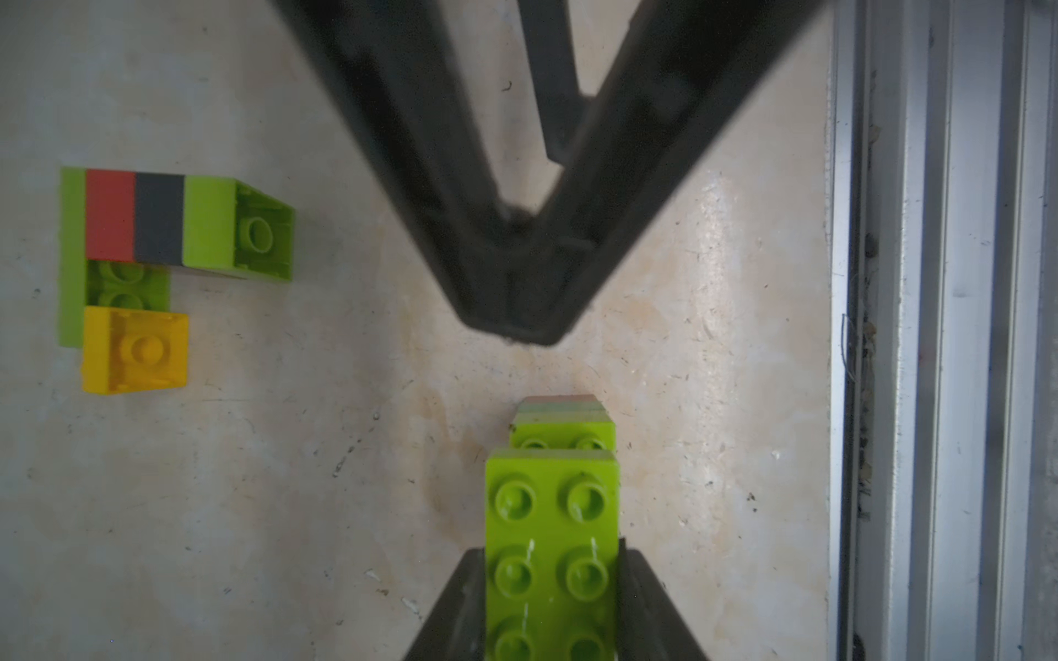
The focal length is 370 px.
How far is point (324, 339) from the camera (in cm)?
16.4
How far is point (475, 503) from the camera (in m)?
0.165
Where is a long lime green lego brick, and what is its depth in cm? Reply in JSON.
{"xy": [552, 492], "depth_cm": 8.2}
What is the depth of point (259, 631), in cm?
16.9
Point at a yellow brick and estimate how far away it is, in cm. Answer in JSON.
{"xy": [134, 340], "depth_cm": 14.6}
